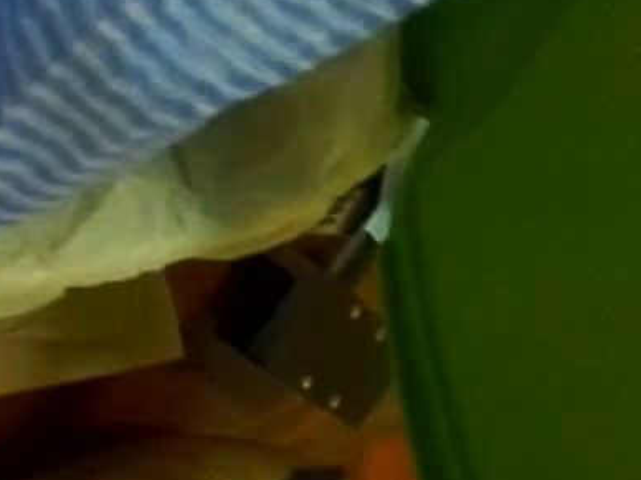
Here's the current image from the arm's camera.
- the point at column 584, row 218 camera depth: 0.310 m.
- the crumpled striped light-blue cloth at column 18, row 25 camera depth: 0.256 m.
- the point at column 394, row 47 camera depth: 0.338 m.
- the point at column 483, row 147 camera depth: 0.344 m.
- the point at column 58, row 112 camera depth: 0.262 m.
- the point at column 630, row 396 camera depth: 0.293 m.
